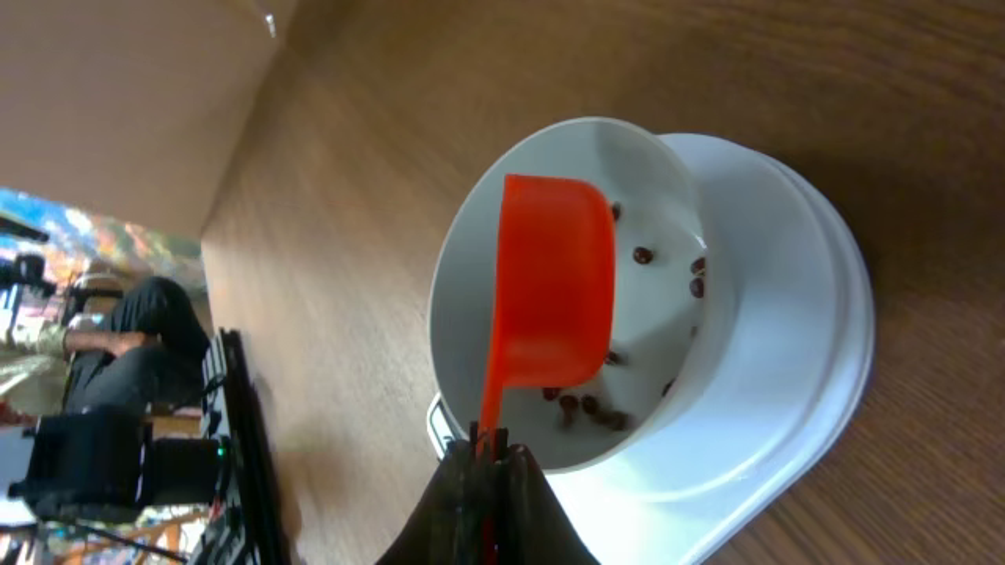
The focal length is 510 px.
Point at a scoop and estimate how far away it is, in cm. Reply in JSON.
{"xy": [553, 283], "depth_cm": 10.8}
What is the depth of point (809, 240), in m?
0.161
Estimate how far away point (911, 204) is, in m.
0.176
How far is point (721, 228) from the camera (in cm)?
17.9
